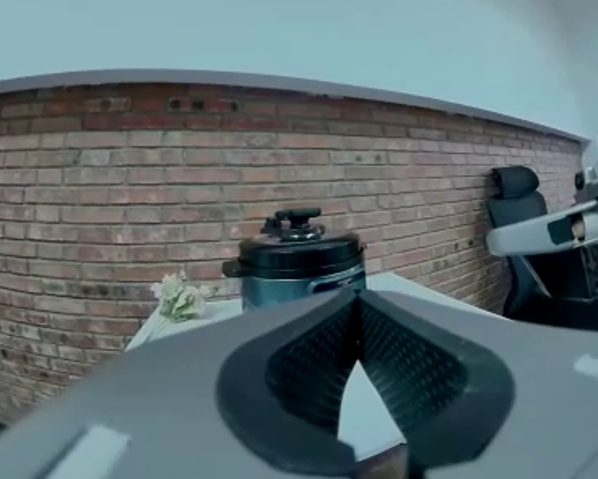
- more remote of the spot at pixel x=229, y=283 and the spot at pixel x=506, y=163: the spot at pixel x=506, y=163
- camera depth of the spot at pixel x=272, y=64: 61.2 centimeters
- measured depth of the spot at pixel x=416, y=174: 92.0 centimeters
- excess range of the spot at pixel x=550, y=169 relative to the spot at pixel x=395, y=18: 53.8 centimeters
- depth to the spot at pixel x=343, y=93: 74.2 centimeters
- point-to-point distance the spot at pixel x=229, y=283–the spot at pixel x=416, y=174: 82.0 centimeters
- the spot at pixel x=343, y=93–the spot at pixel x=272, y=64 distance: 27.7 centimeters
